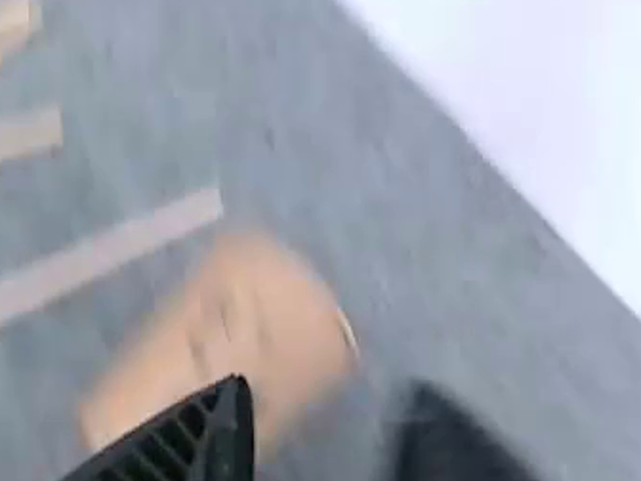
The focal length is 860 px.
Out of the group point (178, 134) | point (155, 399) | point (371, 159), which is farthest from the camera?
point (371, 159)

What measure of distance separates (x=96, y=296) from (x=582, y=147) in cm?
26.5

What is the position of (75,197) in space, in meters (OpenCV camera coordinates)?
(-0.097, -0.017, 0.343)

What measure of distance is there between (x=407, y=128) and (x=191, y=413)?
0.354 m

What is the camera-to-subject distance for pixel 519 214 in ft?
1.608

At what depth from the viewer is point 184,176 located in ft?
1.224

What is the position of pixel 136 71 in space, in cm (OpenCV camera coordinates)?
(-8.0, -7.3, 37.4)

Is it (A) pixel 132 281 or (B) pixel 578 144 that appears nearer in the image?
(A) pixel 132 281

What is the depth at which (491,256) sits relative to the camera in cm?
46.7

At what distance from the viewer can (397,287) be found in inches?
16.66

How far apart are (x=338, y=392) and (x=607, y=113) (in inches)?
7.70

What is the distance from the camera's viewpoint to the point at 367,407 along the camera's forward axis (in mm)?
393

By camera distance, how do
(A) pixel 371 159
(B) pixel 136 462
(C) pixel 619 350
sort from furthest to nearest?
1. (C) pixel 619 350
2. (A) pixel 371 159
3. (B) pixel 136 462

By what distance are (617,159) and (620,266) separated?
0.082 metres

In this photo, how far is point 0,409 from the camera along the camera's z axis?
0.307m

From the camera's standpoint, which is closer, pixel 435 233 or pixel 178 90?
pixel 178 90

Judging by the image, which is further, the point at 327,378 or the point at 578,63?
the point at 578,63

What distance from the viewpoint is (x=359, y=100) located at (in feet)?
1.455

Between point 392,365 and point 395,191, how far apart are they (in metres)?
0.091

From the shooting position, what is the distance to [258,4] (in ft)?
1.389

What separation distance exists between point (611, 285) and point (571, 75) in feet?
0.496

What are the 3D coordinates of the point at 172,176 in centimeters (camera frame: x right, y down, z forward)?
(-6.3, -2.7, 37.0)

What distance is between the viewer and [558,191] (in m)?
0.485
